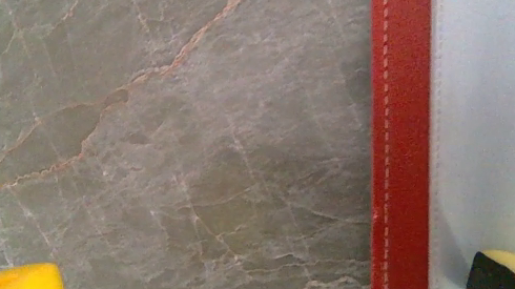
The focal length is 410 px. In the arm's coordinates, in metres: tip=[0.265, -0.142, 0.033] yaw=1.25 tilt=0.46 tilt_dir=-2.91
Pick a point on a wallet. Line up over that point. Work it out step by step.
Wallet: pixel (487, 46)
Going straight down, the gripper lands at: (286, 238)
Offset right in the picture: about 0.049 m
Offset up in the picture: about 0.051 m
Picture right, in the arm's axes = (cos(yaw), sin(yaw)) = (cos(1.25), sin(1.25)) = (0.315, 0.949)
Picture up, in the arm's axes = (-sin(yaw), cos(yaw)) = (-0.949, 0.315)
Move = offset right * picture right + offset up * picture up = 0.049 * (0.315, 0.949) + 0.051 * (-0.949, 0.315) = (-0.033, 0.063) m
New position = tip + move = (0.265, -0.142) + (-0.033, 0.063) = (0.232, -0.079) m
Length of the move = sqrt((-0.033)^2 + 0.063^2) = 0.071 m
Already lined up (within 0.02 m)? 0.071 >= 0.02, so no
